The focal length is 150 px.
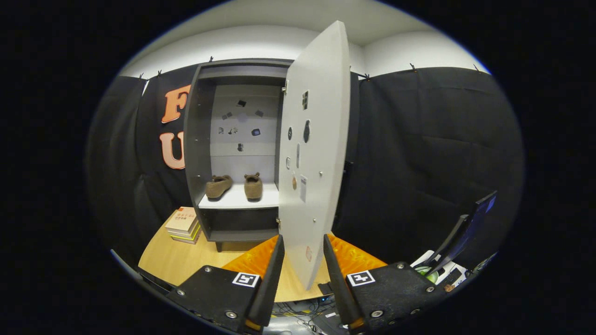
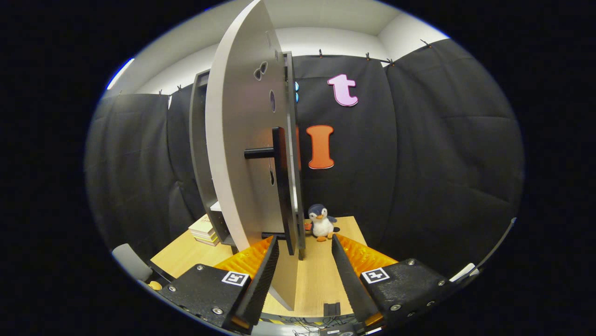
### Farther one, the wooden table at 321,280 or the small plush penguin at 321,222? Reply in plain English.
The farther one is the small plush penguin.

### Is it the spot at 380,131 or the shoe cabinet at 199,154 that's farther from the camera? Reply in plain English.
The farther one is the spot at 380,131.

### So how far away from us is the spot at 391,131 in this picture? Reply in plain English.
Approximately 79.7 cm.

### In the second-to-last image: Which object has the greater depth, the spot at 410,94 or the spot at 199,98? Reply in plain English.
I think the spot at 410,94.

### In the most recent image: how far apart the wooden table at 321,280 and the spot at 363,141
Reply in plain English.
Roughly 83.7 cm.

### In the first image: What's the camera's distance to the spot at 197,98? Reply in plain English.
About 41.0 cm.

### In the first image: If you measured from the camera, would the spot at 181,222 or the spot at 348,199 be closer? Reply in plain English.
The spot at 181,222.

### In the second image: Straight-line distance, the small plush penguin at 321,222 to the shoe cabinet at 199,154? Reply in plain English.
roughly 64.1 cm

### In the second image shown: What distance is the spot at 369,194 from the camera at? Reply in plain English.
Depth: 90.5 cm.

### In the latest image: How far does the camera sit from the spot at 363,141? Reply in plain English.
Somewhere near 83.6 cm.

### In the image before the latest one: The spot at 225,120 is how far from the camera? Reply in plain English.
65.9 cm.

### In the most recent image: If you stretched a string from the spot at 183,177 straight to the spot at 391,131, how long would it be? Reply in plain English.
The distance is about 159.8 cm.

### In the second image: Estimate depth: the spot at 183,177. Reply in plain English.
100.3 cm, roughly.

